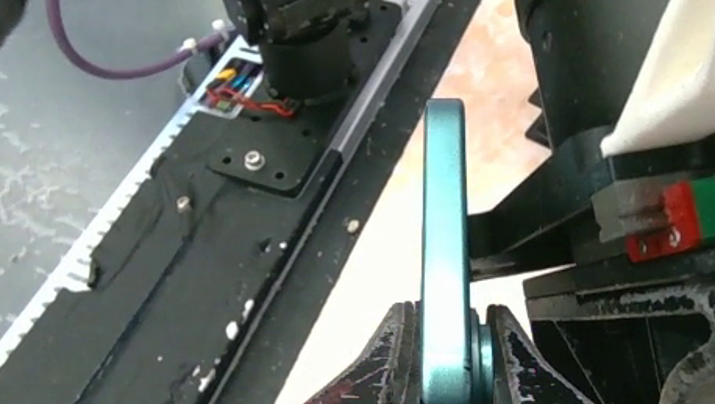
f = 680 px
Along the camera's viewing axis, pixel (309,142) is 484 mm out.
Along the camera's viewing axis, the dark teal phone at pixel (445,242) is 108 mm out.
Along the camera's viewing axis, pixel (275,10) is 410 mm out.
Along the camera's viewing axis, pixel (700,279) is 75 mm out.
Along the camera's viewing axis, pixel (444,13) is 573 mm out.
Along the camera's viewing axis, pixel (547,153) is 464 mm out.
